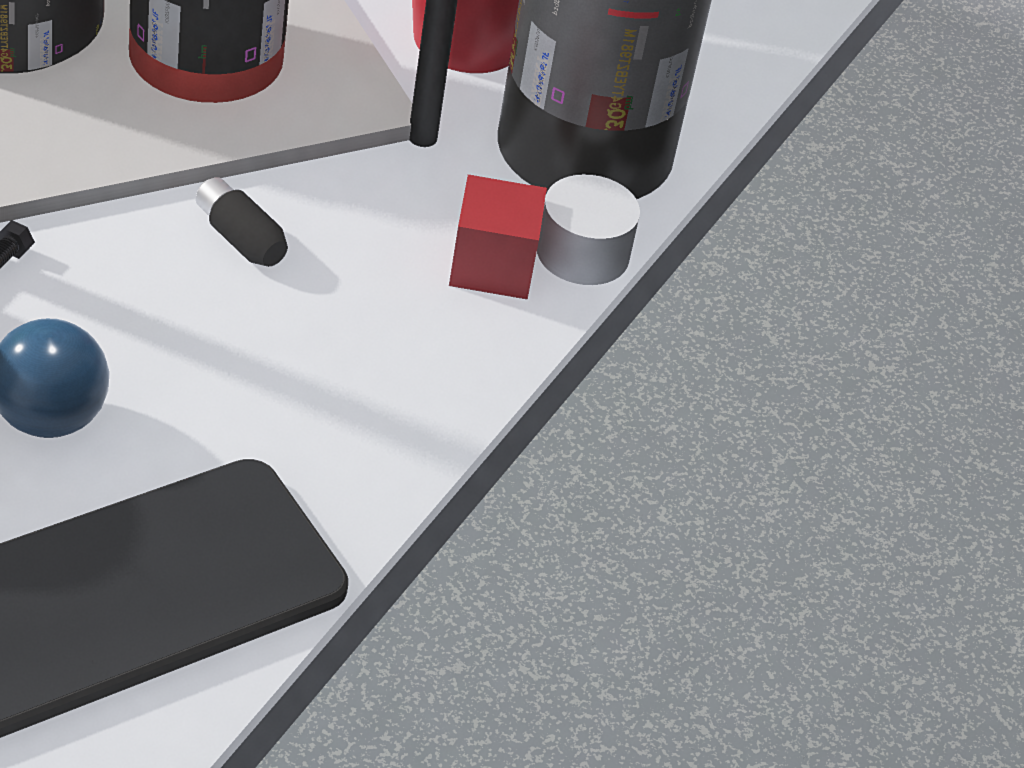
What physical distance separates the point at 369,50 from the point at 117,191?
141 millimetres

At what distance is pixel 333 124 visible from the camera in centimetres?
103.3

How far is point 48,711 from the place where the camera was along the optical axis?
2.656 ft

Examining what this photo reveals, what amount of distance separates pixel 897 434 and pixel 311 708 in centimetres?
53.0

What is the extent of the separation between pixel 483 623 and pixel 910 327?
48.5 centimetres

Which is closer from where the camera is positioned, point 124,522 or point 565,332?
point 124,522

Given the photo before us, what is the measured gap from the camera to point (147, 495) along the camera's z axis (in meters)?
0.88

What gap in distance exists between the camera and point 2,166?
98.8 cm

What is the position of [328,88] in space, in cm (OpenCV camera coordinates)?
(-7.7, -12.4, 104.9)

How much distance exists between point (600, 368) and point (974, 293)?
13.33 inches

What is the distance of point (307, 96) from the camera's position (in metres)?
1.04

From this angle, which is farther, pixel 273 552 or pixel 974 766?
pixel 974 766

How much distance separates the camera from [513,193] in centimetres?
98.1

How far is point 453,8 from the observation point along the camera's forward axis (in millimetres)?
996

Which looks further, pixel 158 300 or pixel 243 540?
pixel 158 300

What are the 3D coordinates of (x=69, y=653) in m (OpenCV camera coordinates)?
(-0.146, 0.089, 0.824)

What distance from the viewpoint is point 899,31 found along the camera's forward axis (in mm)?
2284
